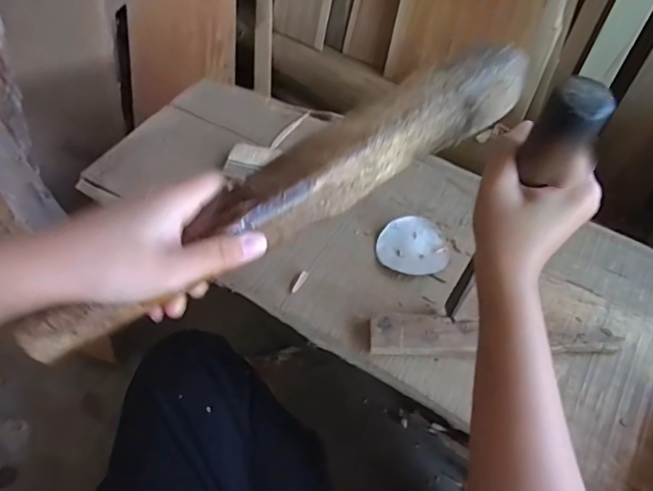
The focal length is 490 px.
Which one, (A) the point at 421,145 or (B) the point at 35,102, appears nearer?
(A) the point at 421,145

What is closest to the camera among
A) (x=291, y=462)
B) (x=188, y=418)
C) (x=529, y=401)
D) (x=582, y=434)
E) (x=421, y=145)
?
(x=529, y=401)

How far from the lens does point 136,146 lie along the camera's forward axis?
2.137 feet

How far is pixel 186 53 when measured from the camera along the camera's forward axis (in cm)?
90.9

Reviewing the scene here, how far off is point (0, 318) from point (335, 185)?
8.17 inches

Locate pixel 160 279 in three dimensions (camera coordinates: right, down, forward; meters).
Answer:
(-0.095, 0.020, 0.280)

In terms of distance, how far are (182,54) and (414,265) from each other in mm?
626

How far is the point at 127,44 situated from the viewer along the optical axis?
35.54 inches

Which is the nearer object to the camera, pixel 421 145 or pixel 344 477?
pixel 421 145

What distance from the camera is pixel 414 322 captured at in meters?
0.52

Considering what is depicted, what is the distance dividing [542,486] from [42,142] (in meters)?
0.83

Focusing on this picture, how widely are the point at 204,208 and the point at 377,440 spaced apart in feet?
1.96

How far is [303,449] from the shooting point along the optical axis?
652mm

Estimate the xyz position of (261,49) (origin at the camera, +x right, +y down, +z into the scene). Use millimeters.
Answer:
(-126, -379, 951)

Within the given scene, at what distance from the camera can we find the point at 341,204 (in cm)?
33.5

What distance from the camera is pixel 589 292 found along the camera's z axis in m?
0.55

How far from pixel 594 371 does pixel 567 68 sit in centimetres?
47.8

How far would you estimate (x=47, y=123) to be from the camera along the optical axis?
0.79 meters

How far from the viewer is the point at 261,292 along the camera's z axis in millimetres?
560

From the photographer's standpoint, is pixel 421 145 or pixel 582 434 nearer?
pixel 421 145

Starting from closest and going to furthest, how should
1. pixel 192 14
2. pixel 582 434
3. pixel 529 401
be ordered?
pixel 529 401 < pixel 582 434 < pixel 192 14

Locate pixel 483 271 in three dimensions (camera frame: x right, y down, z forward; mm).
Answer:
(109, 18, 337)

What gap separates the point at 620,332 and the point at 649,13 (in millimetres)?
444
